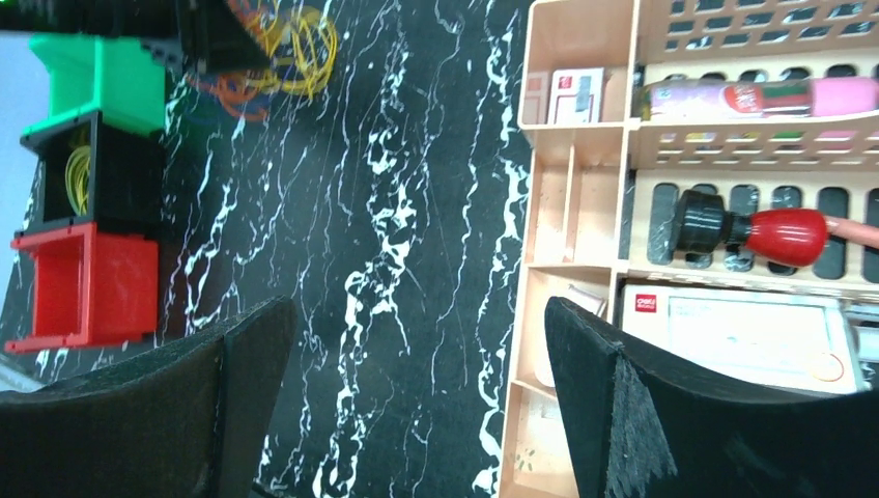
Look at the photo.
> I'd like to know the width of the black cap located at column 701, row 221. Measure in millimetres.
43 millimetres
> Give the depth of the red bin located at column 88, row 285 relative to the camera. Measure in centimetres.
43.2 centimetres
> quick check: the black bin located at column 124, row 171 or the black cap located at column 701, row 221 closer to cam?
the black cap
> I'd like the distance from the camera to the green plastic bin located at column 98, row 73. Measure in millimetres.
467 millimetres
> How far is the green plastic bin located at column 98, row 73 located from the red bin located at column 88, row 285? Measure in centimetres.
22.4 centimetres
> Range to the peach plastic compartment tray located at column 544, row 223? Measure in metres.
0.337 metres
